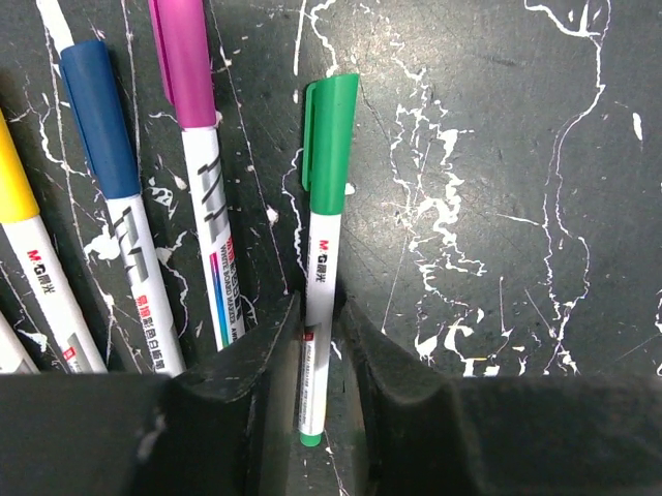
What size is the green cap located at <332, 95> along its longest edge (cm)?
4.0 centimetres.
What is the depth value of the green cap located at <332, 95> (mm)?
112 millimetres.
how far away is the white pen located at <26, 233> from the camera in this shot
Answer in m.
0.122 metres.
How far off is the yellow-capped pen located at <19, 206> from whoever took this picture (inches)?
4.7 inches.
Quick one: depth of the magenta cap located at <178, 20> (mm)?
104 millimetres.
